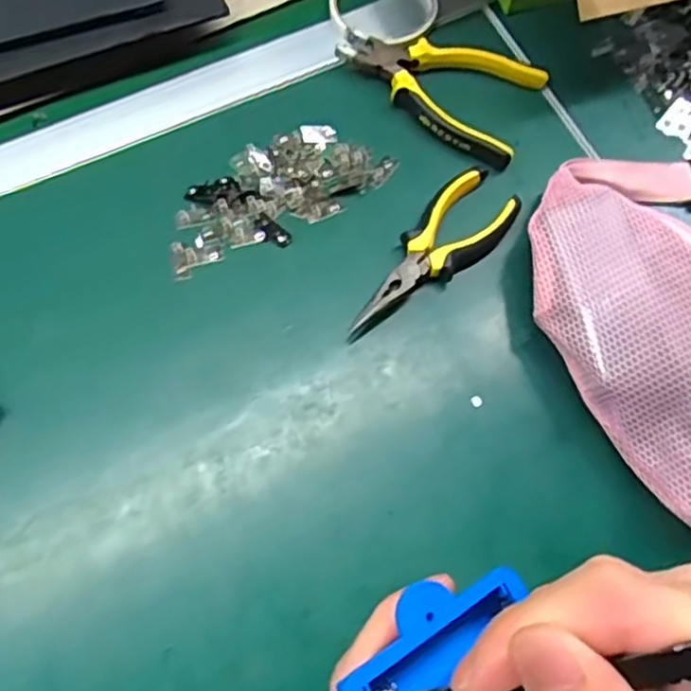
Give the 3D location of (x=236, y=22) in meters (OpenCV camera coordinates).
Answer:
(-0.086, -0.255, 0.574)

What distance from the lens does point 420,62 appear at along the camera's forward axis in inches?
22.23

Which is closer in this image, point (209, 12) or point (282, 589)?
point (282, 589)

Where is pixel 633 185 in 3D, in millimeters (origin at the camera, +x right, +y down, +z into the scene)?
(212, -118, 536)

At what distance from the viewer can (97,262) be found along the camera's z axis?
1.645 feet

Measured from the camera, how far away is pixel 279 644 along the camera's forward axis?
1.452ft

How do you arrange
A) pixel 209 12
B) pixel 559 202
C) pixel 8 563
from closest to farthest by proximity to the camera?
pixel 8 563 → pixel 559 202 → pixel 209 12

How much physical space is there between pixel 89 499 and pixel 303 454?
0.14m

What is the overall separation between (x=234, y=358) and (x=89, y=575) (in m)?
0.16

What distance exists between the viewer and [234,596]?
0.45 metres

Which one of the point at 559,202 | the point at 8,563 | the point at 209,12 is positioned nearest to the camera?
the point at 8,563

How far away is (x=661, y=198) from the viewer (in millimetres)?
538

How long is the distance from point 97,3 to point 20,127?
4.22 inches

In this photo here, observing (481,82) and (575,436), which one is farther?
(481,82)

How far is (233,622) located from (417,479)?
0.471ft

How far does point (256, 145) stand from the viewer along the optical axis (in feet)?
1.77

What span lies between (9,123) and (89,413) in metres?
0.23

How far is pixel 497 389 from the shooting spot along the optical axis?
49.1 centimetres

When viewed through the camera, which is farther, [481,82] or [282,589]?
[481,82]

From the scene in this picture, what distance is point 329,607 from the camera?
449 mm

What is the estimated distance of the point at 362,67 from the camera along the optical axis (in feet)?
1.84

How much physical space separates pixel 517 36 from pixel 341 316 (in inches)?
11.14

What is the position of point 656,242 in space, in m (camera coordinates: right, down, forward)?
(0.198, -0.065, 0.464)
